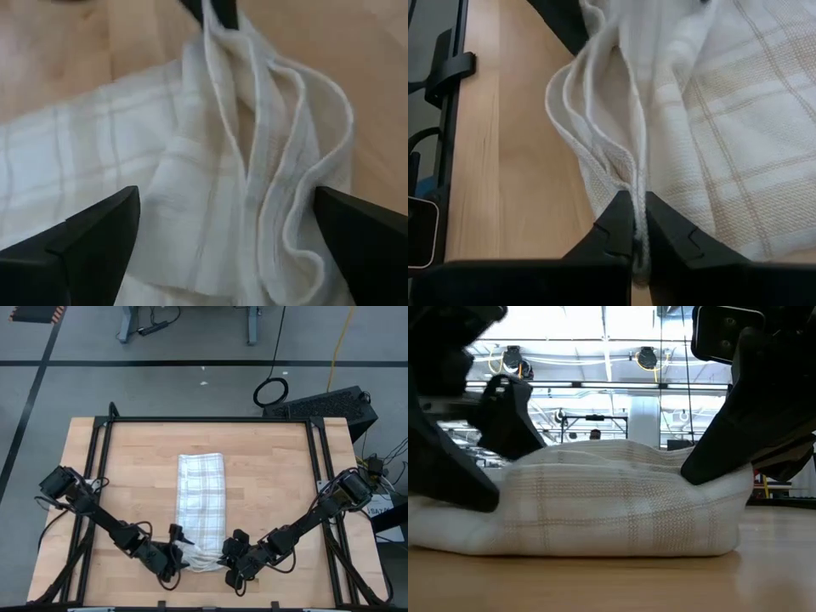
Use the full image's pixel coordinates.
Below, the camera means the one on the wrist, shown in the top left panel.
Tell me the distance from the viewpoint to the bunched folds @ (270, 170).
12.3 cm
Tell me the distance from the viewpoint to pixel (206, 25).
14.8 cm
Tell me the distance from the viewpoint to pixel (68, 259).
6.0 cm
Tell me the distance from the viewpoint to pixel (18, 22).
33.1 cm
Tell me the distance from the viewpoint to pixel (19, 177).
18.7 cm
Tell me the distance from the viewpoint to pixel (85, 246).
6.6 cm
